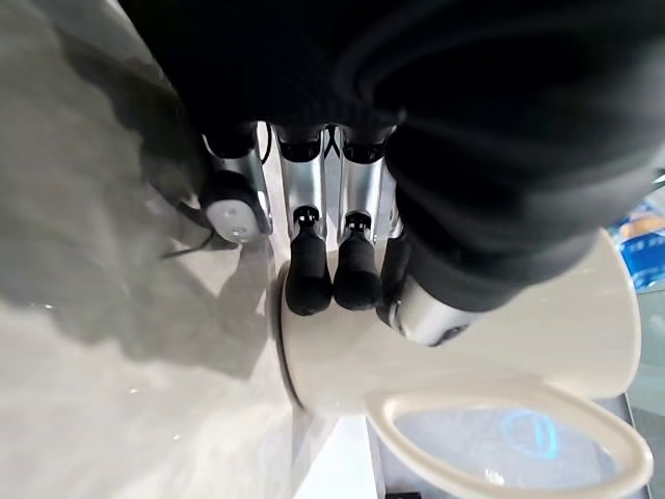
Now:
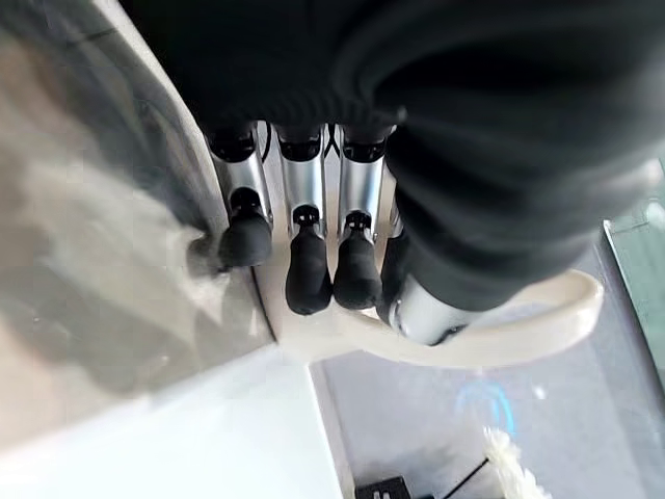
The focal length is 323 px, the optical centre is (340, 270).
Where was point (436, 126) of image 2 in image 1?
on the gripper
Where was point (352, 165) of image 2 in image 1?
on the gripper
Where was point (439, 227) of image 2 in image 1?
on the gripper
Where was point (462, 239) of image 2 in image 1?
on the gripper
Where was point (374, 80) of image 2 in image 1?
on the gripper
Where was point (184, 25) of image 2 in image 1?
on the gripper
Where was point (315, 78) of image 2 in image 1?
on the gripper
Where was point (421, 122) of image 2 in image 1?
on the gripper
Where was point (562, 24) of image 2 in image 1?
on the gripper
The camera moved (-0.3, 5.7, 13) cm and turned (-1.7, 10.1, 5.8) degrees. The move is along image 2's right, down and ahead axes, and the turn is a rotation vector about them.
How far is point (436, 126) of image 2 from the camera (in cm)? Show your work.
Same point in image 1: it moves with the camera, so can't triangulate
Depth by eye: about 5.2 cm
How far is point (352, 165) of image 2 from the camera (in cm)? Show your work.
Same point in image 1: it moves with the camera, so can't triangulate
Depth by eye: about 11.9 cm
